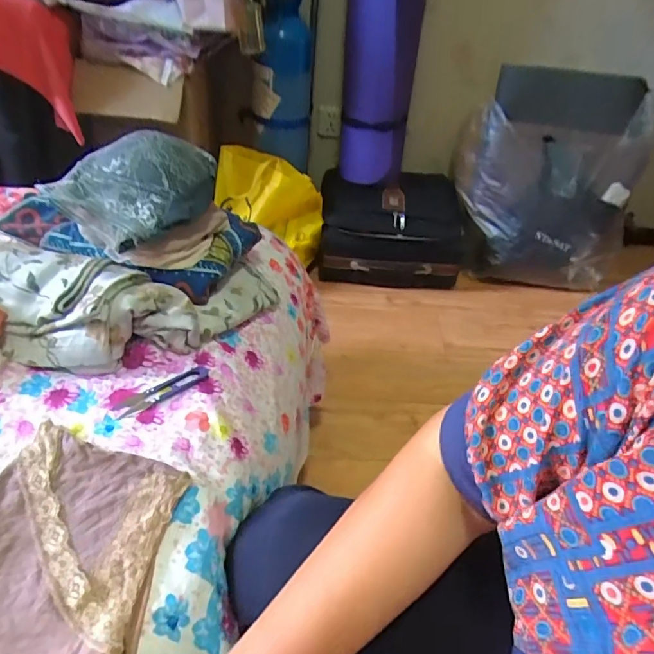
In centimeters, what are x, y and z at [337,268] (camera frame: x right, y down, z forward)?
(3.3, -18.1, 145.1)

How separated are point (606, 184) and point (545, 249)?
0.232m

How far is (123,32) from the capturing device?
1086mm

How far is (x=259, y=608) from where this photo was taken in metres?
0.432

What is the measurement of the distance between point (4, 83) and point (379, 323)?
1.061m

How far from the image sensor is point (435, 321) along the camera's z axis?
1395 mm

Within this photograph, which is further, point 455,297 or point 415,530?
point 455,297

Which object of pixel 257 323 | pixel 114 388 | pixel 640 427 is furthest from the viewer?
pixel 257 323

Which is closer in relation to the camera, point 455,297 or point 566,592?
point 566,592

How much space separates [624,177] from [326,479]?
116.8 cm

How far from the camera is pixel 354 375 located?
120.7 centimetres

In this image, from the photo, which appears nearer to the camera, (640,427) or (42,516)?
(640,427)

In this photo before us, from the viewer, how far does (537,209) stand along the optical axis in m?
1.357

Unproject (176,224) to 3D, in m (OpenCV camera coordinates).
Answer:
(-0.173, -0.118, 0.543)

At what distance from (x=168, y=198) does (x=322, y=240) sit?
2.933 feet

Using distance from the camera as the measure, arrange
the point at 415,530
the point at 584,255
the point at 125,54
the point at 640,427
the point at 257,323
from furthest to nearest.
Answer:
the point at 584,255, the point at 125,54, the point at 257,323, the point at 415,530, the point at 640,427

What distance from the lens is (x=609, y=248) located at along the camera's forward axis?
4.784 feet

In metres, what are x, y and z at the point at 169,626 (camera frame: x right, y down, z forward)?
(-0.125, 0.238, 0.374)

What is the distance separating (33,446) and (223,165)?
3.321 feet

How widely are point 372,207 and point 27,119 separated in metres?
0.869

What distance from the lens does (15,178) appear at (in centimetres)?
118.7

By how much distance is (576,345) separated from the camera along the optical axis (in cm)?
28.9

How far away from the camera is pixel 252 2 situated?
117.6cm
